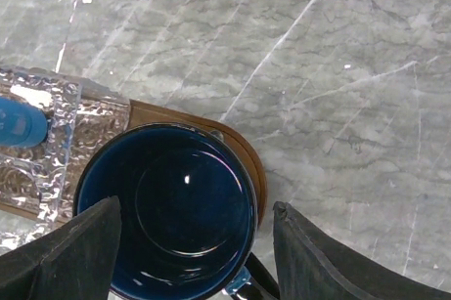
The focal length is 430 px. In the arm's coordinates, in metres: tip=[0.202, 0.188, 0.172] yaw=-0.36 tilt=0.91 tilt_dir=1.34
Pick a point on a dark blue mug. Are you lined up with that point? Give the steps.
Dark blue mug: pixel (172, 171)
Where the gripper would land if lowered straight down: (233, 191)
Gap right in the image ≈ -0.039 m
Gap up in the image ≈ 0.013 m
Image right, in the arm's axes = (cos(yaw), sin(yaw)) = (cos(-0.36), sin(-0.36)) = (0.936, -0.352)
Image up, in the arm's axes = (-sin(yaw), cos(yaw)) = (0.352, 0.936)
Move = gap right * image right + gap up * image up = -0.039 * (0.936, -0.352) + 0.013 * (0.352, 0.936) = (-0.032, 0.026) m
New position = tip + move = (0.202, 0.188) + (-0.032, 0.026) = (0.170, 0.214) m
Distance to move = sqrt((-0.032)^2 + 0.026^2) = 0.041 m
Lined up (within 0.02 m)? 0.041 >= 0.02, so no
